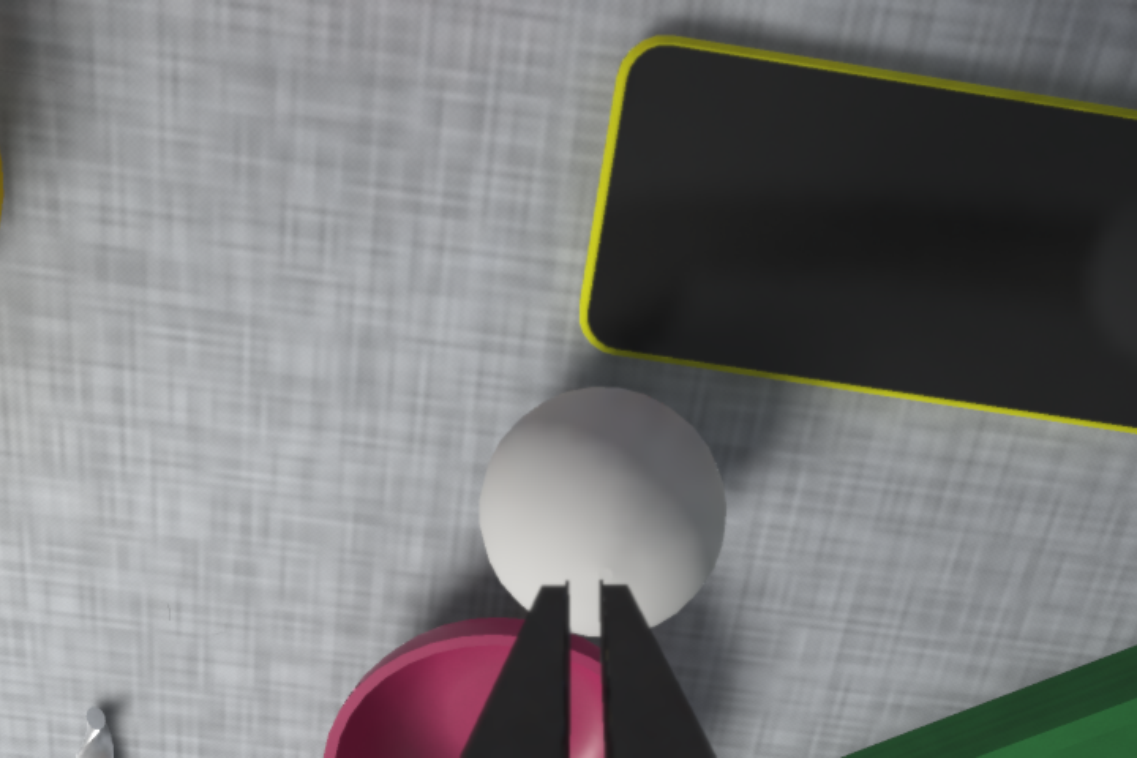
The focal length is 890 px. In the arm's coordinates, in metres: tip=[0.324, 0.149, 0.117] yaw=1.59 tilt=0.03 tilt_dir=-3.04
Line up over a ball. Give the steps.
Ball: pixel (604, 504)
Spot straight below the gripper: (584, 554)
Gap right in the picture ≈ 0.004 m
Gap up in the picture ≈ 0.009 m
Picture right, in the arm's axes = (cos(yaw), sin(yaw)) = (cos(1.59), sin(1.59)) = (-0.019, 1.000)
Picture up, in the arm's axes = (-sin(yaw), cos(yaw)) = (-1.000, -0.019)
Move = gap right × picture right + gap up × picture up = 0.004 × (-0.019, 1.000) + 0.009 × (-1.000, -0.019) = (-0.009, 0.004) m
Target = tip + move = (0.324, 0.149) + (-0.009, 0.004) = (0.315, 0.153) m
Distance to move = √((-0.009)² + 0.004²) = 0.010 m
Lined up to begin with (within 0.02 m)? 0.010 < 0.02, so yes
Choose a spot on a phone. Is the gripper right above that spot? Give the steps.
Phone: pixel (907, 236)
Spot straight below the gripper: (584, 554)
Gap right in the picture ≈ 0.076 m
Gap up in the picture ≈ 0.055 m
Picture right, in the arm's axes = (cos(yaw), sin(yaw)) = (cos(1.59), sin(1.59)) = (-0.019, 1.000)
Picture up, in the arm's axes = (-sin(yaw), cos(yaw)) = (-1.000, -0.019)
Move = gap right × picture right + gap up × picture up = 0.076 × (-0.019, 1.000) + 0.055 × (-1.000, -0.019) = (-0.056, 0.075) m
Target = tip + move = (0.324, 0.149) + (-0.056, 0.075) = (0.268, 0.224) m
Distance to move = √((-0.056)² + 0.075²) = 0.094 m
Lined up (within 0.02 m)? 0.094 ≥ 0.02, so no
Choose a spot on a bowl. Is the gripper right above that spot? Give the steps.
Bowl: pixel (452, 694)
Spot straight below the gripper: (584, 554)
Gap right in the picture ≈ -0.038 m
Gap up in the picture ≈ -0.075 m
Picture right, in the arm's axes = (cos(yaw), sin(yaw)) = (cos(1.59), sin(1.59)) = (-0.019, 1.000)
Picture up, in the arm's axes = (-sin(yaw), cos(yaw)) = (-1.000, -0.019)
Move = gap right × picture right + gap up × picture up = -0.038 × (-0.019, 1.000) + (-0.075) × (-1.000, -0.019) = (0.076, -0.037) m
Target = tip + move = (0.324, 0.149) + (0.076, -0.037) = (0.400, 0.112) m
Distance to move = √(0.076² + (-0.037)²) = 0.085 m
Lined up (within 0.02 m)? 0.085 ≥ 0.02, so no
